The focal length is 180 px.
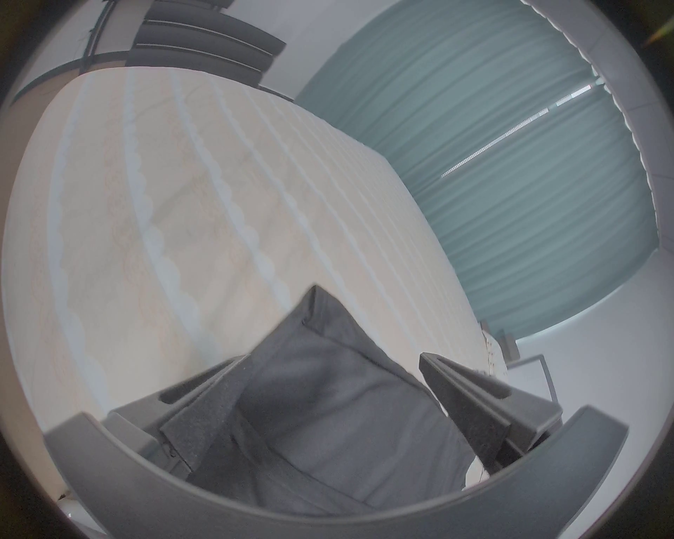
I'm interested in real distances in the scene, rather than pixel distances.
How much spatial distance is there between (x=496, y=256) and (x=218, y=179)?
71.63 inches

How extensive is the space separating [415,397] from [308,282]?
22.3 cm

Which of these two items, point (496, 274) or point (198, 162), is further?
point (496, 274)

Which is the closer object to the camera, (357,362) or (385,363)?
(357,362)

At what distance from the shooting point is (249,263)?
0.148 meters

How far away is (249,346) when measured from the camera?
121 mm

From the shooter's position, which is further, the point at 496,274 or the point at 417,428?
the point at 496,274

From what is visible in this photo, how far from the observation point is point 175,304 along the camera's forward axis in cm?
9.5

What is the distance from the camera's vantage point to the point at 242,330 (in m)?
0.122

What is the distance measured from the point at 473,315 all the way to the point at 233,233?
4.564ft

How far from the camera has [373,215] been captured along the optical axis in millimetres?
401

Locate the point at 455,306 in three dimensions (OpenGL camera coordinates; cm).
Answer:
(50.1, -15.6, -67.1)

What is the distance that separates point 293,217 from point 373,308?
0.529ft

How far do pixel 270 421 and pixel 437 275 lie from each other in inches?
26.88

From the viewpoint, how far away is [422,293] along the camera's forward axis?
417 millimetres

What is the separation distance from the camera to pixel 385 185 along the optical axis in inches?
26.00

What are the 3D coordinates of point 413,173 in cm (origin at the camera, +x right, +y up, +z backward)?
(65.5, 81.7, -137.0)

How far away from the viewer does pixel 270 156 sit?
22.8 cm

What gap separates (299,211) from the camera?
8.80 inches

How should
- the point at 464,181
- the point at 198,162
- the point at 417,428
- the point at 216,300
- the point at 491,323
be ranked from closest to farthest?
the point at 216,300, the point at 198,162, the point at 417,428, the point at 464,181, the point at 491,323

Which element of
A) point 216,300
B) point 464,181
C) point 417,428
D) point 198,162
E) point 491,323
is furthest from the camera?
point 491,323

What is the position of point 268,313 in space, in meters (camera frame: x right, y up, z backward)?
(-0.056, -0.036, -0.143)

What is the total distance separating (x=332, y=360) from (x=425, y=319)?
289 mm
